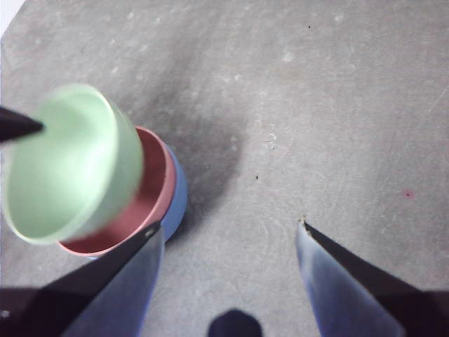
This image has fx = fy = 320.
1. Figure out the distance from the fingertips to the green bowl located at (66, 162). I need it in inches. Format: JSON
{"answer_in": 10}
2. How far apart sideways are the gripper tips and the red bowl located at (151, 189), and in what direction? I need it in inches. Format: JSON Use signs: + is right.
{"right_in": -3}
